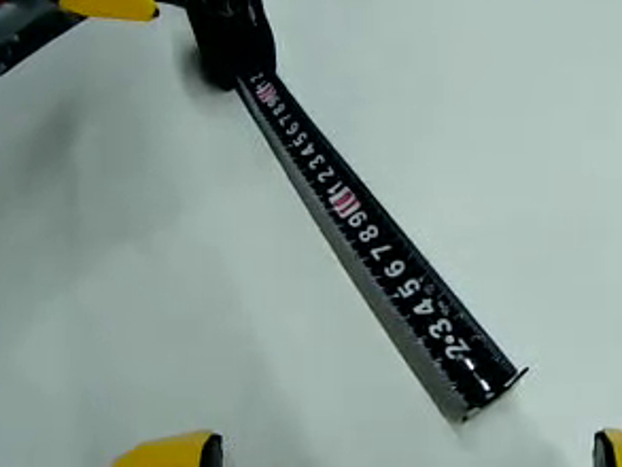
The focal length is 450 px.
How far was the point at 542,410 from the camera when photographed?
0.450ft

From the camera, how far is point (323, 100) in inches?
9.92

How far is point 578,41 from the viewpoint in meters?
0.248

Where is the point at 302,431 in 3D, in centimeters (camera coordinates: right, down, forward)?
(-0.6, 7.3, 15.5)

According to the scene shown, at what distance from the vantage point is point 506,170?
0.198 m

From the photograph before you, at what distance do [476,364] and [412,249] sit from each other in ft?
0.169

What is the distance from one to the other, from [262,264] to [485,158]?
0.387ft

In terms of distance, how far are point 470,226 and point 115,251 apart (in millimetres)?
178

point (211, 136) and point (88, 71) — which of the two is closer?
point (211, 136)

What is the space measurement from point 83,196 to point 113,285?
0.077 m

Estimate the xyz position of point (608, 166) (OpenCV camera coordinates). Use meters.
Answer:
(0.147, -0.034, 0.187)

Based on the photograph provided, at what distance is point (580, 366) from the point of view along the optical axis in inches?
5.58

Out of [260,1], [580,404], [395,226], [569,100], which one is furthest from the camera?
[260,1]

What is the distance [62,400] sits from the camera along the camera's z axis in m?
0.182

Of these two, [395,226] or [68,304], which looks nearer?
[395,226]

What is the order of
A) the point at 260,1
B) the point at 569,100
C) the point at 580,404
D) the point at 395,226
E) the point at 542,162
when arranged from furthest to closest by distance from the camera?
the point at 260,1 > the point at 569,100 > the point at 542,162 > the point at 395,226 > the point at 580,404

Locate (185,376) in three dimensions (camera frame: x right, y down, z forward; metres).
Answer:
(-0.054, 0.059, 0.176)

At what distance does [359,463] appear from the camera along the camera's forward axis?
0.144 m

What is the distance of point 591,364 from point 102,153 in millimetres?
296

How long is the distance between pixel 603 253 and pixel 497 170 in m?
0.065

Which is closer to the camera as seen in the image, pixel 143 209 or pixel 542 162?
pixel 542 162

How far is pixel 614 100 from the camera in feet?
0.692

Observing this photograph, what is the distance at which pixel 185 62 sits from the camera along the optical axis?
1.026 feet
